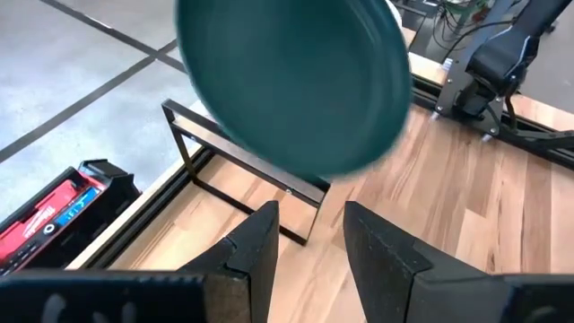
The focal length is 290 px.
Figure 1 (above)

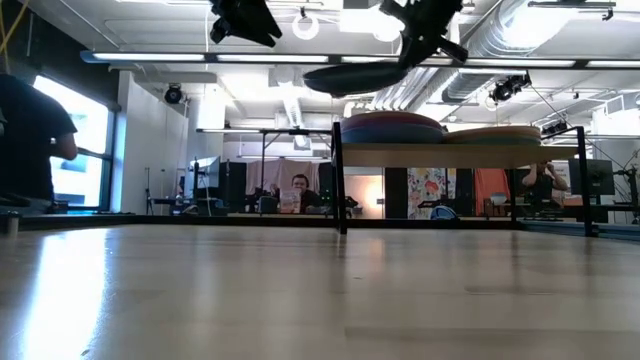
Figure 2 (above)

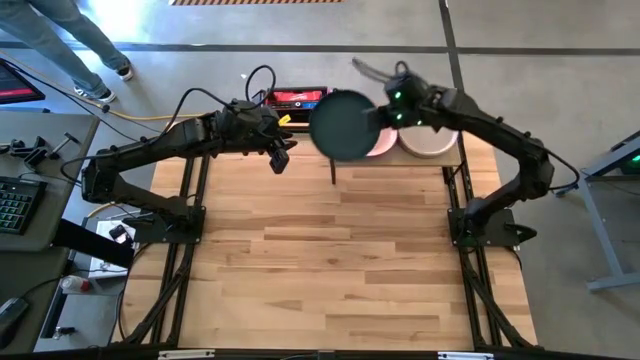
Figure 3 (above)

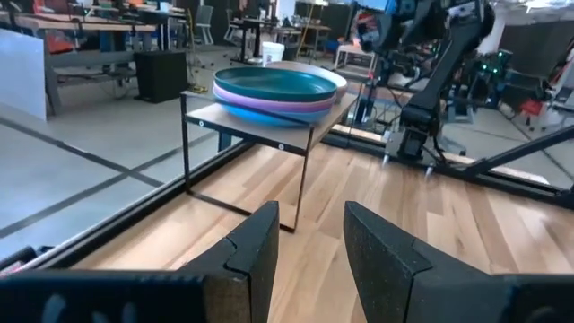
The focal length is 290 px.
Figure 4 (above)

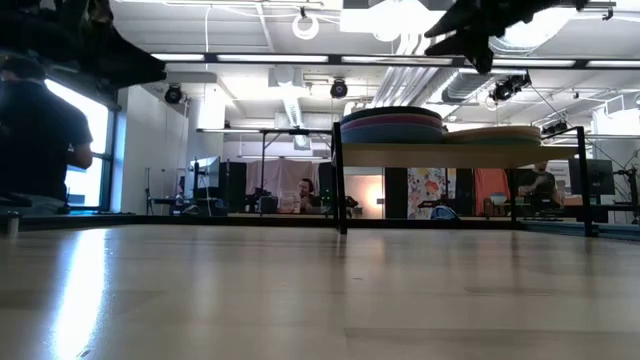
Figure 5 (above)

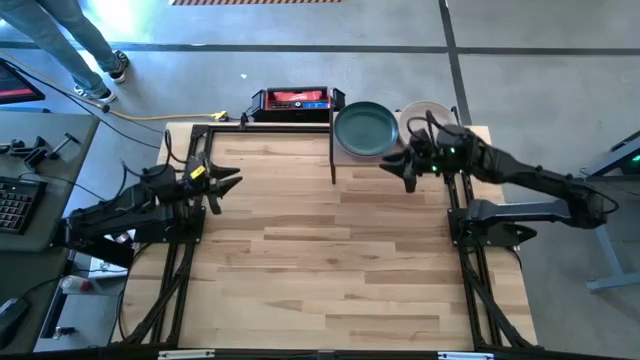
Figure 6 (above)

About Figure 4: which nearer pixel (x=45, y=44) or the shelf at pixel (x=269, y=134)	The shelf at pixel (x=269, y=134)
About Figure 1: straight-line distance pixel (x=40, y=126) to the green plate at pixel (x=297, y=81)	1900 millimetres
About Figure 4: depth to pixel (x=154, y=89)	3501 millimetres
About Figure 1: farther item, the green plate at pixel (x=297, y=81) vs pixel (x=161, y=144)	Pixel (x=161, y=144)
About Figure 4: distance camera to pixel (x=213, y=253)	66 millimetres
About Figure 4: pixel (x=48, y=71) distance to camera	2703 millimetres
